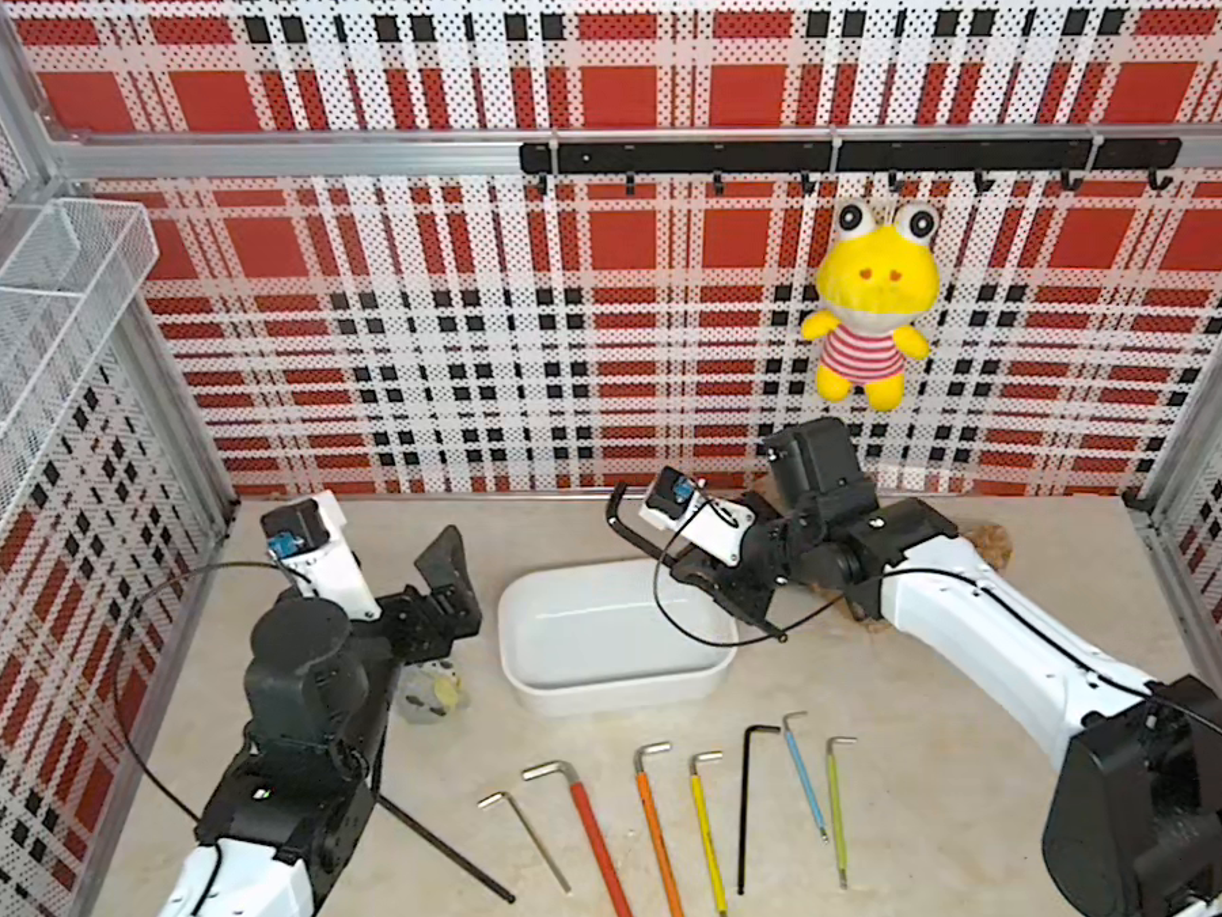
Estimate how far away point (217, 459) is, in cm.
124.0
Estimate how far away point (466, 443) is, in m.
1.242
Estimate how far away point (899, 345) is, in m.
1.006
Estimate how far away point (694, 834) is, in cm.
95.4
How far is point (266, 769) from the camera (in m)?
0.612
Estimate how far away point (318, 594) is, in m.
0.654
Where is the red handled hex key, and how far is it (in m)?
(588, 821), 0.962 m
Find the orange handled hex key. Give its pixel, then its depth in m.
(660, 844), 0.942 m
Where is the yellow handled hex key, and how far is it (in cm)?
(706, 828), 95.7 cm
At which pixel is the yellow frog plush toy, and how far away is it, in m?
(876, 275), 0.930 m
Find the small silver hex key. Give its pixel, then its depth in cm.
(498, 795), 97.7 cm
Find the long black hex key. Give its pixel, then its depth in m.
(382, 802), 0.976 m
